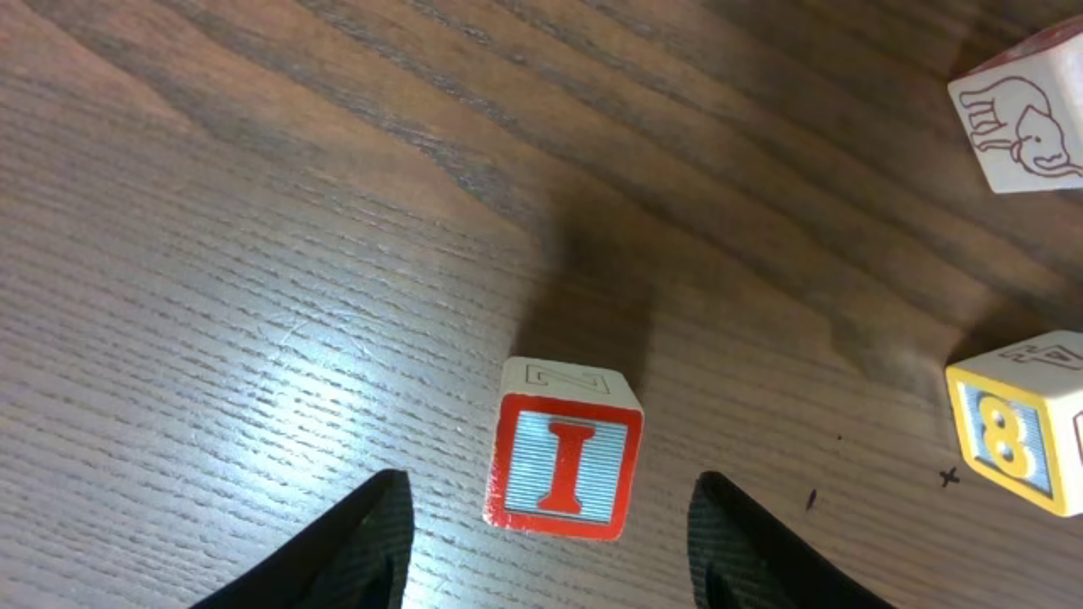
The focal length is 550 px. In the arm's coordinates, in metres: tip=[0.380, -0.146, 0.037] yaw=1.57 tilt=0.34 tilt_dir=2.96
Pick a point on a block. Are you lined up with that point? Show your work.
Block: at (569, 425)
Going straight down, the gripper lands at: (535, 460)
Error right in the picture ≈ 0.007 m
Error up in the picture ≈ 0.008 m
Picture right, in the arm's axes = (cos(yaw), sin(yaw)) = (cos(1.57), sin(1.57)) = (0.001, 1.000)
Picture up, in the arm's axes = (-sin(yaw), cos(yaw)) = (-1.000, 0.001)
Move = error right · picture right + error up · picture up = 0.007 · (0.001, 1.000) + 0.008 · (-1.000, 0.001) = (-0.008, 0.007) m
Target = tip + move = (0.380, -0.146) + (-0.008, 0.007) = (0.372, -0.139) m
Length of the move = √((-0.008)² + 0.007²) = 0.011 m
Lined up (within 0.02 m)? 0.011 < 0.02, so yes
